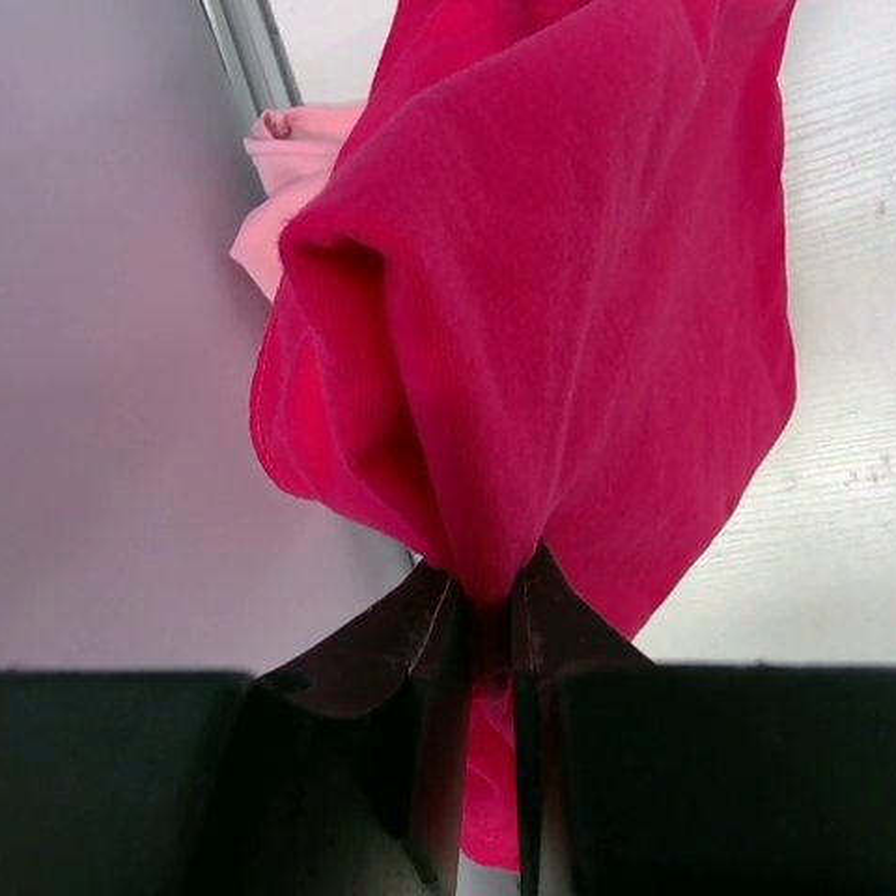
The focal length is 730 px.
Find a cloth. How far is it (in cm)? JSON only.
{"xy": [294, 144], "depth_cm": 38.9}
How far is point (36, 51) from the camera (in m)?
0.310
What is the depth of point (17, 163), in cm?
29.0
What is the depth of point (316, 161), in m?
0.390
